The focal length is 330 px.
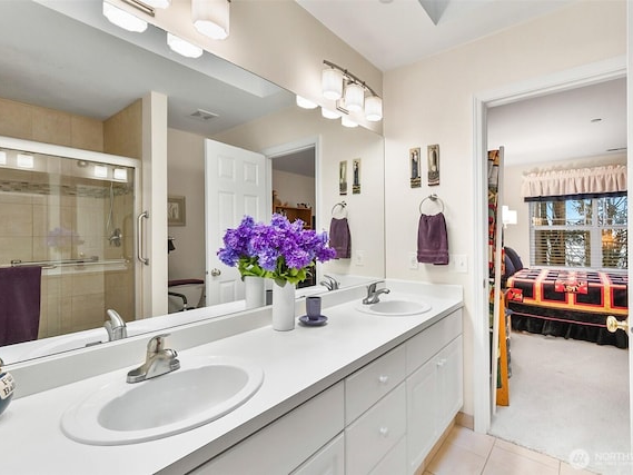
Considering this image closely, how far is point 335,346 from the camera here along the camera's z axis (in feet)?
4.12

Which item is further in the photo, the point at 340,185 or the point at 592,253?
the point at 592,253

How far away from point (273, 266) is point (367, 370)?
21.4 inches

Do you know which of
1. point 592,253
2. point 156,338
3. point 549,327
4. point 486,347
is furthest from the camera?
point 592,253

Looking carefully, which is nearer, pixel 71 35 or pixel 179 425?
pixel 179 425

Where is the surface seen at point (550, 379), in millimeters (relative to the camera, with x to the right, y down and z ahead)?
(2012, 1227, 2813)

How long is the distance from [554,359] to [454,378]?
1994 millimetres

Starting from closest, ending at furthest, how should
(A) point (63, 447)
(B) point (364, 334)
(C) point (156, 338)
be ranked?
(A) point (63, 447) → (C) point (156, 338) → (B) point (364, 334)

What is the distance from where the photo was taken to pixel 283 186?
183 centimetres

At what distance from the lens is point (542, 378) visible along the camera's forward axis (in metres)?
2.83

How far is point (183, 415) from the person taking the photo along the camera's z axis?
999 millimetres

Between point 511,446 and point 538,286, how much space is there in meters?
2.72

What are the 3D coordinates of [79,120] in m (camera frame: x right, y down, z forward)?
(-0.75, -0.37, 1.03)

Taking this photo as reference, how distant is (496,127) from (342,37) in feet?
9.22

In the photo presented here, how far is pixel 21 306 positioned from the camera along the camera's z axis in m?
0.94

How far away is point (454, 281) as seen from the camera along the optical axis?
2.19 metres

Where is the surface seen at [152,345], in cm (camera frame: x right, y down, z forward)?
(-51, 34, 102)

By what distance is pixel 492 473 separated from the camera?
1.73 metres

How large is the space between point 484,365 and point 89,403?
2.11m

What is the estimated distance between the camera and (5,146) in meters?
0.90

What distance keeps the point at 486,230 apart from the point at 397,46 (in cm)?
136

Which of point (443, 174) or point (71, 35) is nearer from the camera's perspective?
point (71, 35)

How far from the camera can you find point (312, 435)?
0.95 meters
